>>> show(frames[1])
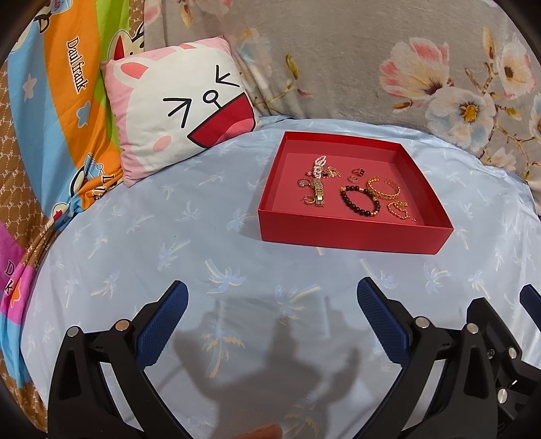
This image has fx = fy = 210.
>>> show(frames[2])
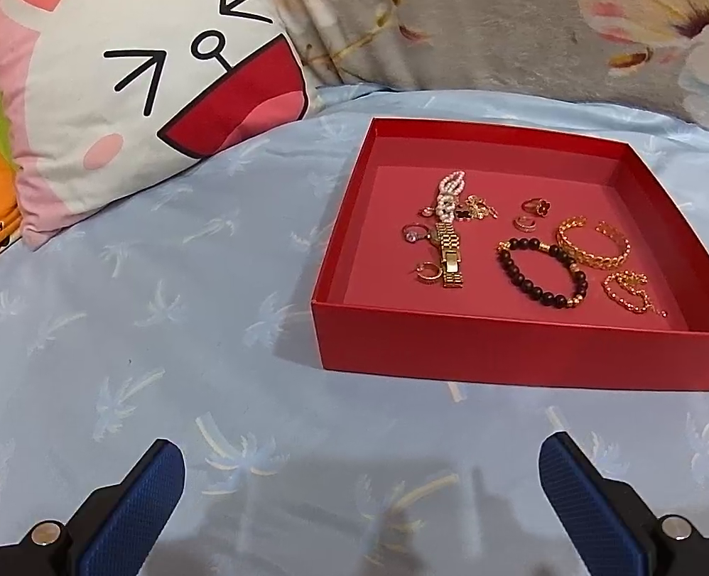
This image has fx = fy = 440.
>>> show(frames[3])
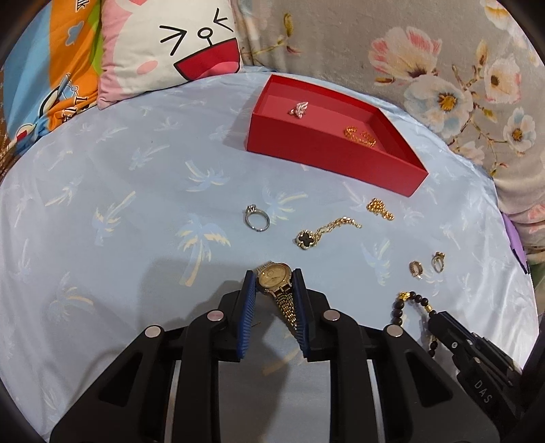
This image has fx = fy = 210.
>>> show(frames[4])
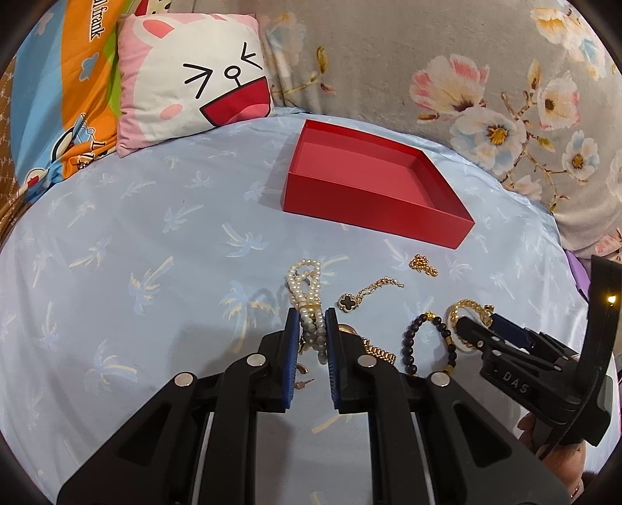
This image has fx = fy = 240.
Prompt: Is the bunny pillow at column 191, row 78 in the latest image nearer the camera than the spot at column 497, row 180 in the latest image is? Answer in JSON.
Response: {"answer": true}

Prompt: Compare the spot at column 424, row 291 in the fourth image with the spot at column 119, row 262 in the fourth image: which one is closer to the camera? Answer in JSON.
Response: {"answer": "spot at column 119, row 262 in the fourth image"}

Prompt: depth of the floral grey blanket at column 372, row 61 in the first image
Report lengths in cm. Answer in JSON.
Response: {"answer_cm": 33.0}

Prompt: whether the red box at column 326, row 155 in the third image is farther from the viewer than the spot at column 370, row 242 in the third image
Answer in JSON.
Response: {"answer": true}

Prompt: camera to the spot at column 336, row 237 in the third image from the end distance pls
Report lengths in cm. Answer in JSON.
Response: {"answer_cm": 24.3}

